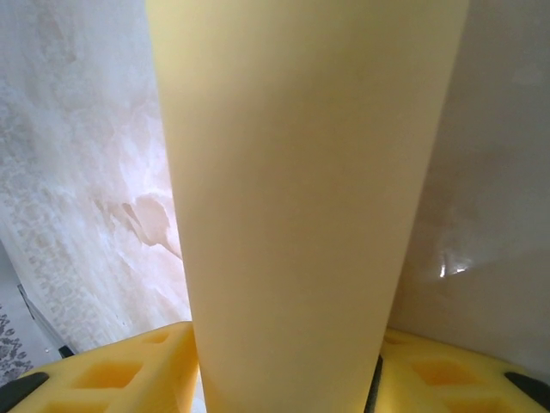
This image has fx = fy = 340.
<question>Of the spot at pixel (72, 212) and the paper at (301, 172), which has the smaller depth?</question>
<answer>paper at (301, 172)</answer>
<question>I need to know which of the spot at pixel (63, 24) and the spot at pixel (448, 281) is farther from the camera.</question>
<answer>spot at pixel (63, 24)</answer>
<question>Has the spot at pixel (4, 294) got more than 47 centimeters of space between it and the camera? (yes/no)</question>
<answer>yes</answer>
<question>depth check: the spot at pixel (46, 276) vs the spot at pixel (418, 376), which is farther</question>
<answer>spot at pixel (46, 276)</answer>
